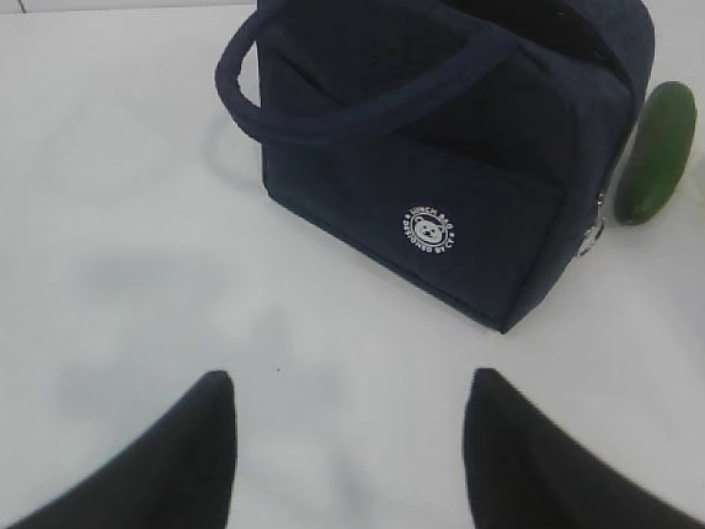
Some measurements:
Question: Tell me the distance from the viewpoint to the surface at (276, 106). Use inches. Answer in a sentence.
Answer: The distance between the lens and the surface at (276, 106) is 15.5 inches.

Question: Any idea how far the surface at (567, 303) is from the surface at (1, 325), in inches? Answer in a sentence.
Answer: The actual distance between the surface at (567, 303) and the surface at (1, 325) is close to 14.7 inches.

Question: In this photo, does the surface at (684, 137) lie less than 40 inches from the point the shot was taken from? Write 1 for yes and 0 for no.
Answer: 1

